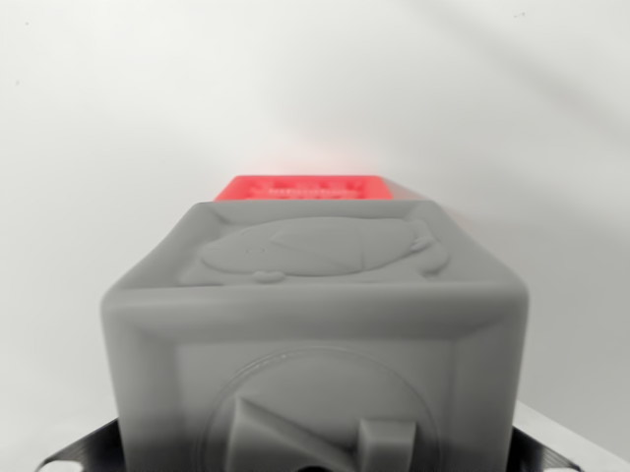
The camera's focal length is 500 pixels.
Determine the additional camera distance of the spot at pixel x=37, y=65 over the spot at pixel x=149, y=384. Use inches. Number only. 3.8
